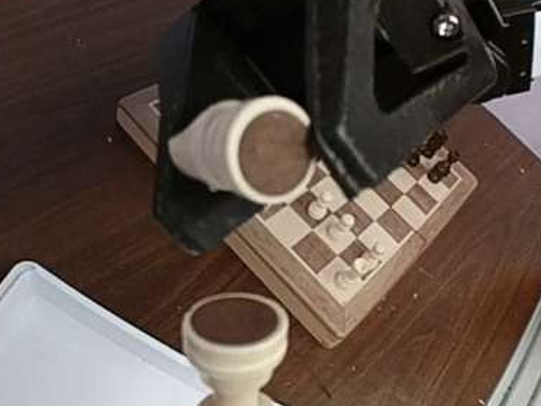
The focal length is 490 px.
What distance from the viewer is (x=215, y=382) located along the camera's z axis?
7.4 cm

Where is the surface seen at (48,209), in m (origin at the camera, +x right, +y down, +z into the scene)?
(-0.180, 0.006, 0.370)

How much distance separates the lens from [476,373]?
41.1cm

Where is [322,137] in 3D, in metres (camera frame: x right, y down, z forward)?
(0.009, -0.011, 0.079)

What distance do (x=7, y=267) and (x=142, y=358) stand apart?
0.124 metres

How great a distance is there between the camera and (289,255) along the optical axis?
391mm

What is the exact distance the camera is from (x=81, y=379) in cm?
30.2

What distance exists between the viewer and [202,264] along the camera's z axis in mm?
390

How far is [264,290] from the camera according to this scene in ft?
1.293

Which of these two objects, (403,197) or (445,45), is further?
(403,197)

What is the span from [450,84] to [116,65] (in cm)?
45.0

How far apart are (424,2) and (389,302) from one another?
35.0cm

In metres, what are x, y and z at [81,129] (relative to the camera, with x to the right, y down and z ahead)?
(-0.175, -0.068, 0.427)

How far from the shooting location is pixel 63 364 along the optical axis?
0.303m

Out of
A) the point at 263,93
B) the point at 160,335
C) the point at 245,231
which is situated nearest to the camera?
the point at 263,93

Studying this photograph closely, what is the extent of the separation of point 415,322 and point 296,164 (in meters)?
0.383

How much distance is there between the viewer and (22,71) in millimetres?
445

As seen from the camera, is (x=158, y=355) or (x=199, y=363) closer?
(x=199, y=363)

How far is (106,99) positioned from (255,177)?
0.423 metres

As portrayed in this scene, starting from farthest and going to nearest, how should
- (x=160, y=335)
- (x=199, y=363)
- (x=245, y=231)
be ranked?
(x=245, y=231), (x=160, y=335), (x=199, y=363)

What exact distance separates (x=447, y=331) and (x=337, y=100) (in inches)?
15.99

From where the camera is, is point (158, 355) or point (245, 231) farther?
point (245, 231)

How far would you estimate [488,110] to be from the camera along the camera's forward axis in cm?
69.0
